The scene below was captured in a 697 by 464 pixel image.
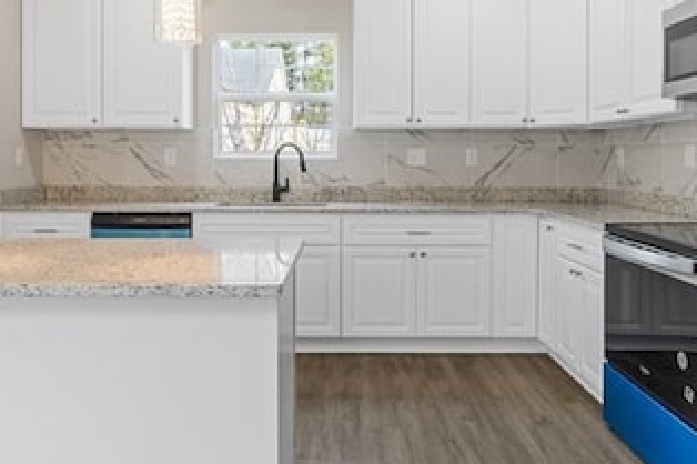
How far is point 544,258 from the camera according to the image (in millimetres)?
4350

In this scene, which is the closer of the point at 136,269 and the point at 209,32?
the point at 136,269

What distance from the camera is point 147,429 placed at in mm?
2074

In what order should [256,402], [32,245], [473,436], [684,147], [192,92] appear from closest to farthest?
[256,402] → [32,245] → [473,436] → [684,147] → [192,92]

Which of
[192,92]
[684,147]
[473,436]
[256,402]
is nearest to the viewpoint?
[256,402]

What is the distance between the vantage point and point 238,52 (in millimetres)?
5057

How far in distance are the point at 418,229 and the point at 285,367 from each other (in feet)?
7.70

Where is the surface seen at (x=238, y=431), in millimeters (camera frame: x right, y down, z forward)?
(-304, 545, 2075)

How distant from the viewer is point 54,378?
2061 mm

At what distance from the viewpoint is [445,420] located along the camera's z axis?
347 cm

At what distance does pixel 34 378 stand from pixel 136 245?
0.68 meters

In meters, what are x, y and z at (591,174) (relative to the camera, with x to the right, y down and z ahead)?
(1.68, -0.41, 5.08)

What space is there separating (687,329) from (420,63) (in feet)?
8.55

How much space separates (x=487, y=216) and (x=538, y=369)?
36.8 inches

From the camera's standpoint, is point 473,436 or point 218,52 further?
point 218,52

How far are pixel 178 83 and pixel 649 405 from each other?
130 inches

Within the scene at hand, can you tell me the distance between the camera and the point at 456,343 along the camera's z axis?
15.2 ft

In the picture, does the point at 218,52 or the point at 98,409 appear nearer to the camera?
the point at 98,409

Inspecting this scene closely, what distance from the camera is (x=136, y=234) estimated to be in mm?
4416

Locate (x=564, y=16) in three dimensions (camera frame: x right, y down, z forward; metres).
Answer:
(1.32, -1.32, 4.39)

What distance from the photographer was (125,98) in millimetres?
4674

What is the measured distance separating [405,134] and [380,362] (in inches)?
62.8

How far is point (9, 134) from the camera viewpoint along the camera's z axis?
452cm
